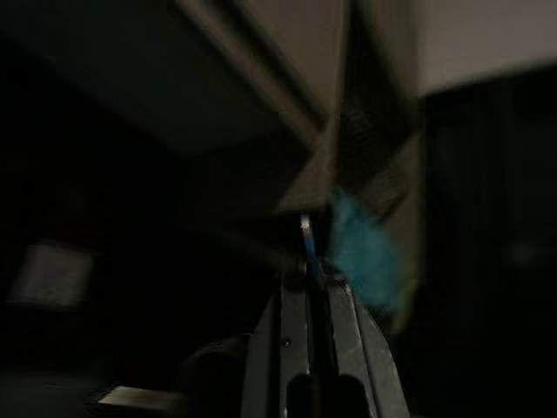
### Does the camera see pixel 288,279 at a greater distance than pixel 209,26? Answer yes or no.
No.

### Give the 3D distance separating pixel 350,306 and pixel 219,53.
About 30.9 cm.

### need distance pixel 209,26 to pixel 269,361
About 31.1 cm.

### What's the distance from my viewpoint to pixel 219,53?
About 33.3 cm.

